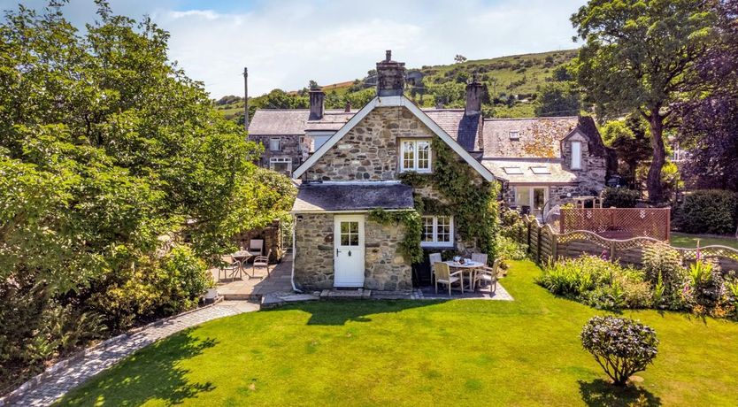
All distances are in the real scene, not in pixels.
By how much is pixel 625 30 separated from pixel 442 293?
25914mm

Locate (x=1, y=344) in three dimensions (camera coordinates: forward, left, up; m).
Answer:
(8.70, 7.72, -2.96)

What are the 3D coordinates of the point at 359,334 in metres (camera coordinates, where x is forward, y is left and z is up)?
(10.96, 0.25, -3.48)

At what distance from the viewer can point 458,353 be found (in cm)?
984

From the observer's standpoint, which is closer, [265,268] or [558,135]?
[265,268]

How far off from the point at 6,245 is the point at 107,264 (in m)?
1.80

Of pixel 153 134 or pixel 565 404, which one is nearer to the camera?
pixel 565 404

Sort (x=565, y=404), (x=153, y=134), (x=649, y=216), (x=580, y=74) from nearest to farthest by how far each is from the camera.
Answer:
(x=565, y=404) → (x=153, y=134) → (x=649, y=216) → (x=580, y=74)

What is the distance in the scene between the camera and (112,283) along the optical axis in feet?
38.6

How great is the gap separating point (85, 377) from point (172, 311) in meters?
3.75

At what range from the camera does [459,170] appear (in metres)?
15.6

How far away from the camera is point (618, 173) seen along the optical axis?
3862 centimetres

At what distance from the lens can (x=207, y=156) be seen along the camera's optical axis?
1148 cm

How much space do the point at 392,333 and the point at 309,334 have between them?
2215 millimetres

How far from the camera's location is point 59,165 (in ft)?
25.4

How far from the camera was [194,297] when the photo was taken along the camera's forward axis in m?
13.7

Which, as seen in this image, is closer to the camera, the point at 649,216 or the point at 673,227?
the point at 649,216

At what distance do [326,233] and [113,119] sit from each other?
7272 millimetres

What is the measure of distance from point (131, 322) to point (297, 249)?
5452 millimetres

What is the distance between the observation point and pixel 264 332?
1131cm

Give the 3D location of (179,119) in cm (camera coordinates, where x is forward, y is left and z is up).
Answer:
(1220, 559, 246)

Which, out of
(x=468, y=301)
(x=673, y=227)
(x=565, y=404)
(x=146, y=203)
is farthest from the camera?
(x=673, y=227)

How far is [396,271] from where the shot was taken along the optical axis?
1452cm
